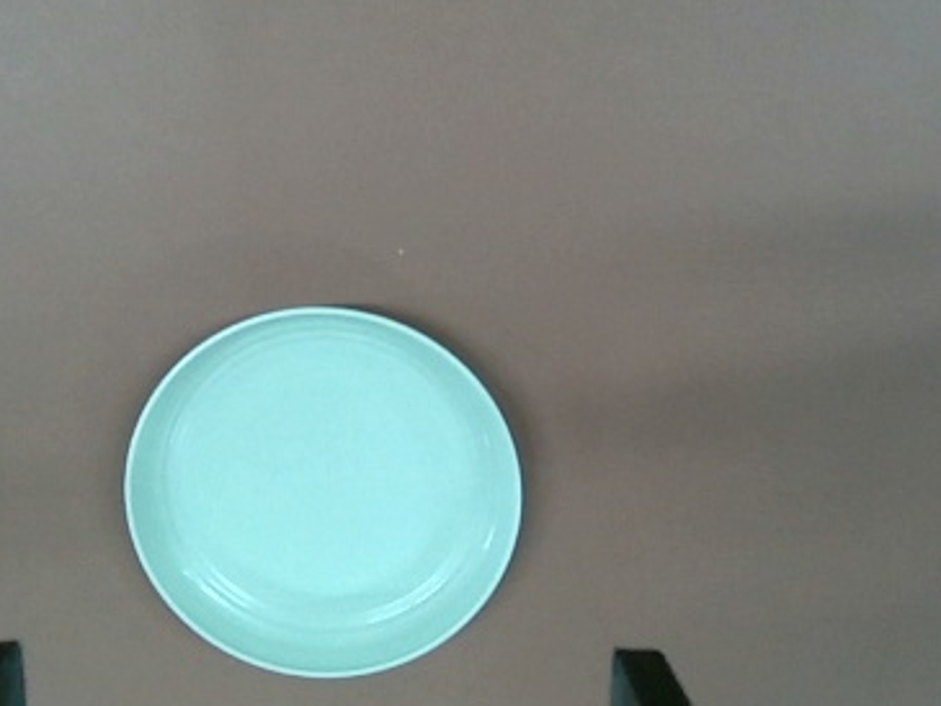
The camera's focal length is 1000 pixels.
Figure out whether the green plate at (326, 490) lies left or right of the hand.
Left
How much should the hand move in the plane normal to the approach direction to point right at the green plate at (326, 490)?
Left 21 millimetres, down 77 millimetres
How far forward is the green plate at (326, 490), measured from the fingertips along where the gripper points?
351 millimetres
